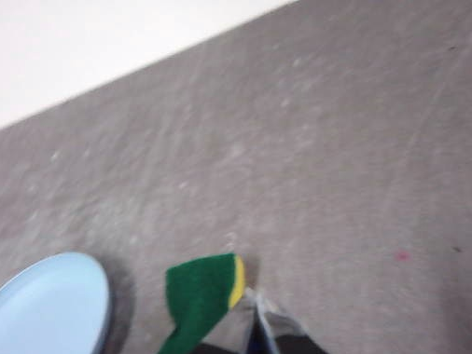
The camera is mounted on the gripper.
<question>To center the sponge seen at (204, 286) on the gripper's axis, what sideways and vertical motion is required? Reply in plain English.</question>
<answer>To line the gripper up with the sponge seen at (204, 286) in its own frame, it should move 41 millimetres left and 97 millimetres down.</answer>
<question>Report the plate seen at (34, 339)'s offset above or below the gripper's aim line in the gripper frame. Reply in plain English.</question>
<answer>In the gripper's frame, the vertical correction needed to align with the plate seen at (34, 339) is 190 millimetres down.</answer>
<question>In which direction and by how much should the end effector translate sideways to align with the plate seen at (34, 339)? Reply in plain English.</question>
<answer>Measured sideways from the fingers, the position of the plate seen at (34, 339) is 221 millimetres left.</answer>
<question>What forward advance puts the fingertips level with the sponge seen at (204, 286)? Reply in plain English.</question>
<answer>Along the gripper's pointing direction, the sponge seen at (204, 286) lies ahead of the fingertips by 179 millimetres.</answer>
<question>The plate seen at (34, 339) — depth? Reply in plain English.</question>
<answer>By my estimate, the plate seen at (34, 339) is 423 millimetres from the camera.</answer>
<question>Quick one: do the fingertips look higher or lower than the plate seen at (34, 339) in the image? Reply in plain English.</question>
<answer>In the image, the fingertips appear higher than the plate seen at (34, 339).</answer>
